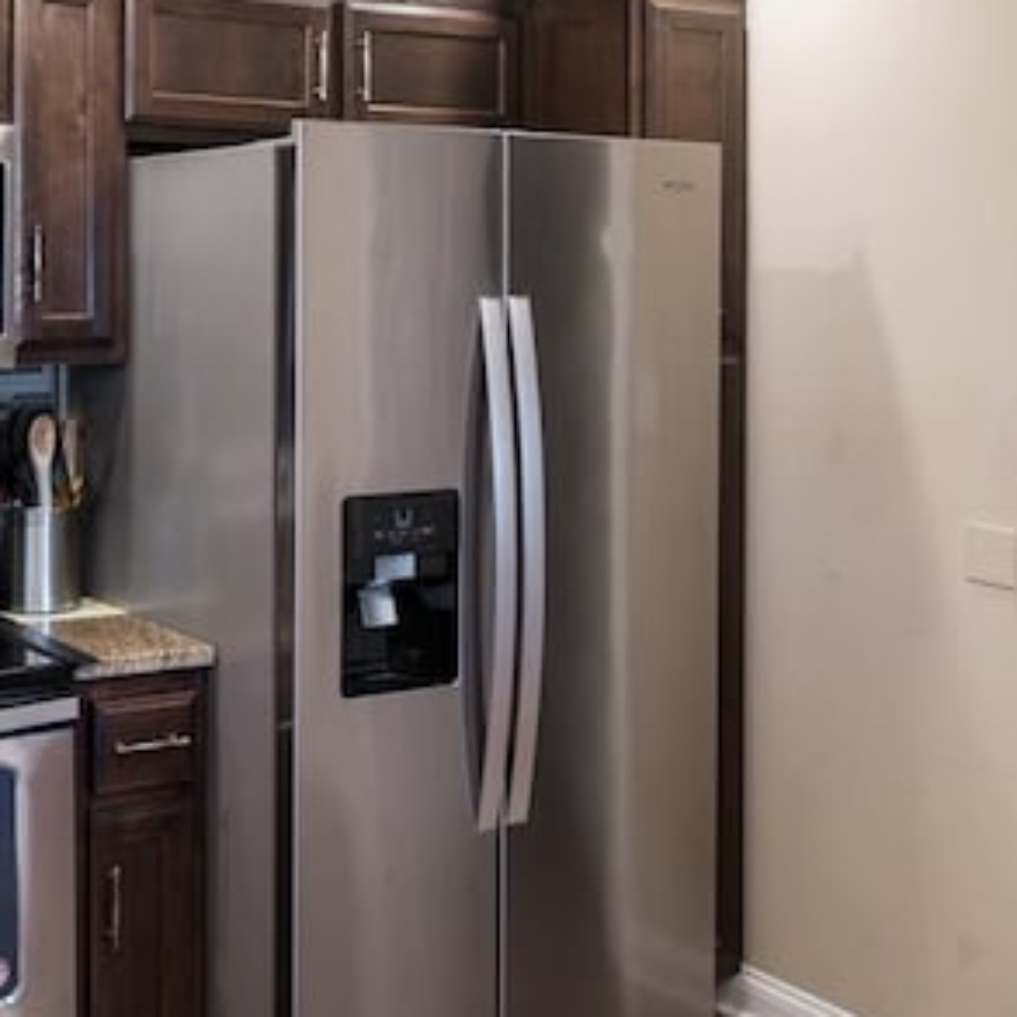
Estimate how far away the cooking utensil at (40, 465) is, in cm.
339.1
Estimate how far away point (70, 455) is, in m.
3.465
